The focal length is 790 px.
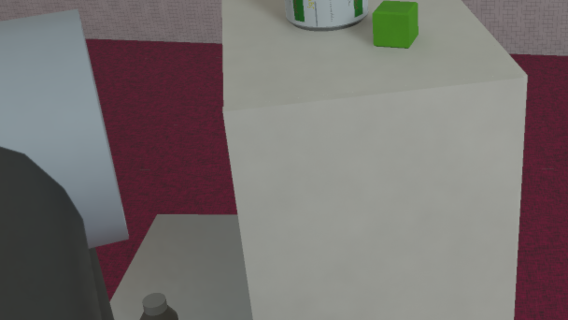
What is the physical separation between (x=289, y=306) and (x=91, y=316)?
13.01 inches

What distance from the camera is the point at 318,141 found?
1.692ft

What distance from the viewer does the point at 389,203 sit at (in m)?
0.543

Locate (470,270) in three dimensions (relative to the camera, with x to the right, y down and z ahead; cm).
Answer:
(13.7, 8.1, 57.6)

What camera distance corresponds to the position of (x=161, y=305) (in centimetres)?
102.7

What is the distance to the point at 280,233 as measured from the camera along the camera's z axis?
548mm

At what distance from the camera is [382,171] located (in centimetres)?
53.0

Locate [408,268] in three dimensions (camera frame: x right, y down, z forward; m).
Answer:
(0.090, 0.078, 0.571)

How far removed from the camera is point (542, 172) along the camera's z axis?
8.975 feet

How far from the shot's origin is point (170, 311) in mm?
1045

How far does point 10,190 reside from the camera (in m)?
0.270

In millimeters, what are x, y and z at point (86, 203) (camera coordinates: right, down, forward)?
(-73, 16, 299)

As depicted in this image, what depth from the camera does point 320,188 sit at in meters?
0.533
